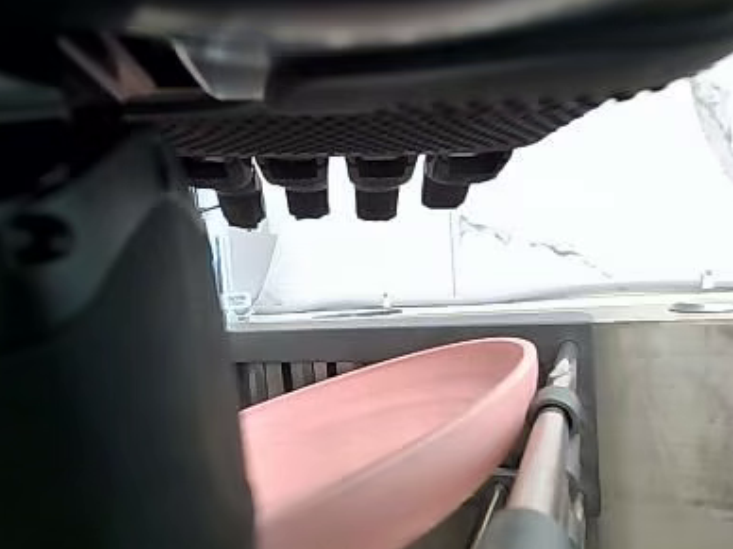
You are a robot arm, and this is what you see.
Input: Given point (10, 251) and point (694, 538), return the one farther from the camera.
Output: Point (694, 538).
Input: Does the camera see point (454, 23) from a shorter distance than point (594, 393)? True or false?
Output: True.
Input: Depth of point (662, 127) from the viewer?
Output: 35.4 cm.
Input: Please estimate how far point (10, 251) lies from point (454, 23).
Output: 3.9 cm.
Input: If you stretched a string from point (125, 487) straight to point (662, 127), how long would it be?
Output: 38.0 cm.
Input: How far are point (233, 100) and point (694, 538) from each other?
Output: 23.3 cm.
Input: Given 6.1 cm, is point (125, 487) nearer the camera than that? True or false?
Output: True.
